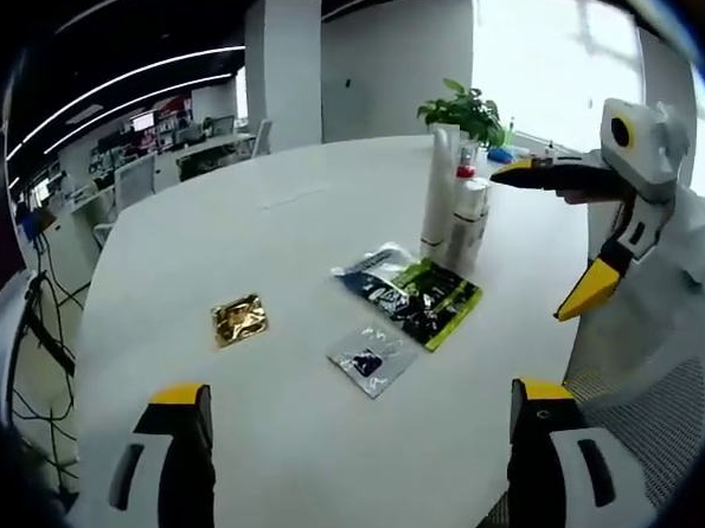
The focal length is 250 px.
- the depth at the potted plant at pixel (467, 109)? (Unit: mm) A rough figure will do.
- 795 mm
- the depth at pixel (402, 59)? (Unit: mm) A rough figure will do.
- 2188 mm
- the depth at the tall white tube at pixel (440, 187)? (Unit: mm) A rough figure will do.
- 272 mm
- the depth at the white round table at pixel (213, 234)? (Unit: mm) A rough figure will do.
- 429 mm
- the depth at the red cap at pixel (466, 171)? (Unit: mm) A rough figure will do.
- 289 mm
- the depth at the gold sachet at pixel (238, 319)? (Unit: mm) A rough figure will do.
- 264 mm
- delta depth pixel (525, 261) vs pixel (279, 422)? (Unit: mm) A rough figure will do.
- 168 mm
